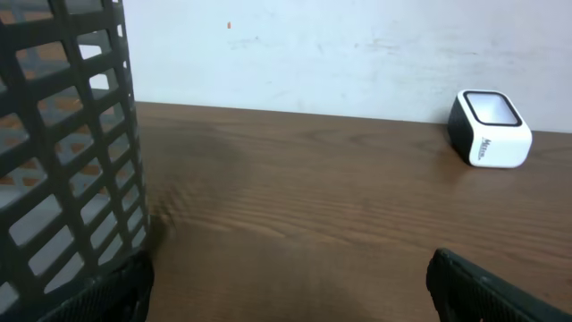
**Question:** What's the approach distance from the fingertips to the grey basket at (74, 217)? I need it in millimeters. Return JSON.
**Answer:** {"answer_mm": 59}

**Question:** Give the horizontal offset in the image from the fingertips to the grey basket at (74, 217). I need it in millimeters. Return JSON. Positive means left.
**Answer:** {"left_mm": 118}

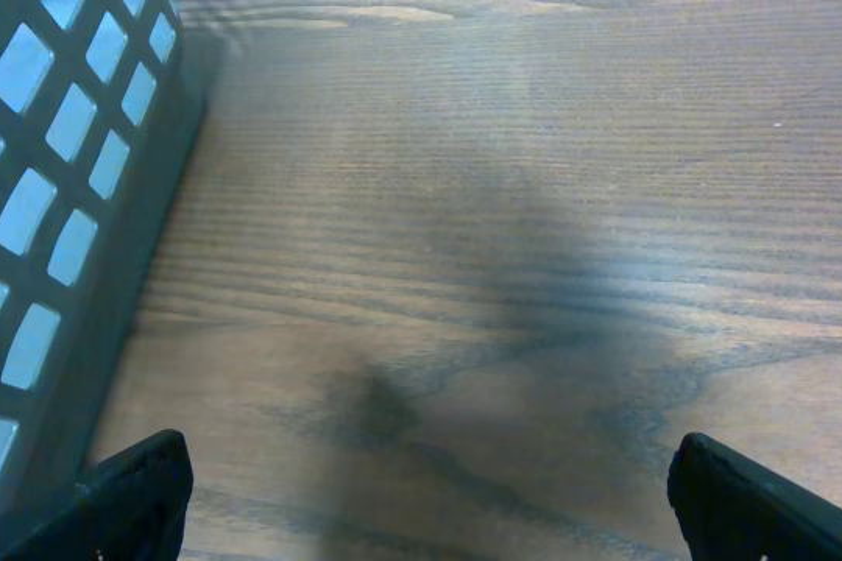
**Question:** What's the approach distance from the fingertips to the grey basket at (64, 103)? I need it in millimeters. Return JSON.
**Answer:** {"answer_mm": 101}

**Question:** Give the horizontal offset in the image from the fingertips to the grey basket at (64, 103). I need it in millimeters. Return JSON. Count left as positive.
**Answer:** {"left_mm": 117}

